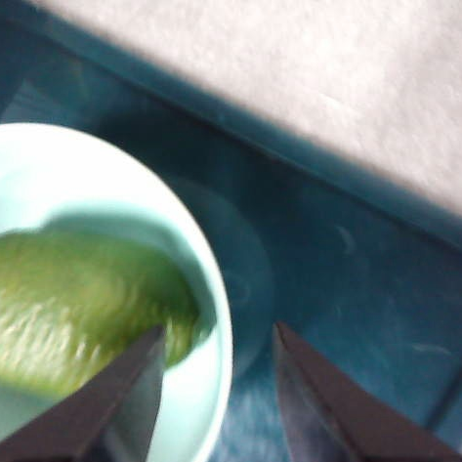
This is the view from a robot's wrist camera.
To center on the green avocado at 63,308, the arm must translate left.
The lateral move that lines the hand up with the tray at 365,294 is 5.4 centimetres right.
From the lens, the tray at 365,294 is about 16.2 centimetres away.
